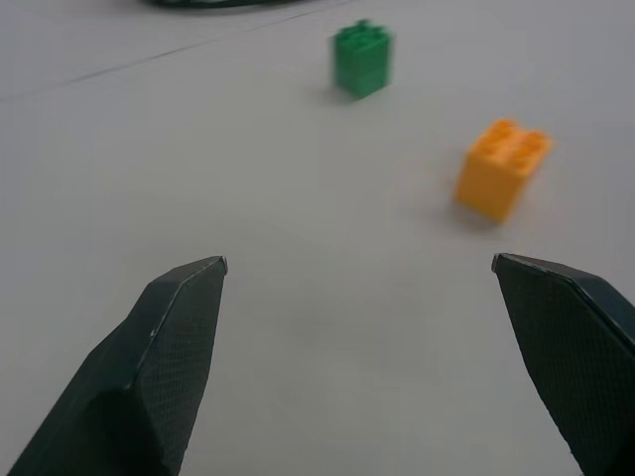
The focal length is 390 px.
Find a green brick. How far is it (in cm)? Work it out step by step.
Location: (362, 47)
Opposite edges: (362, 20), (362, 96)
Span in the image = 96 - 20 = 76 px
Physical span: about 5.1 cm
Distance = focal length * physical span / span in the image = 390 * 5.1 / 76 = 26.2 cm
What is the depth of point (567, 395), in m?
0.07
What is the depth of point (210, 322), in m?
0.09
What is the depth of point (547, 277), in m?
0.08
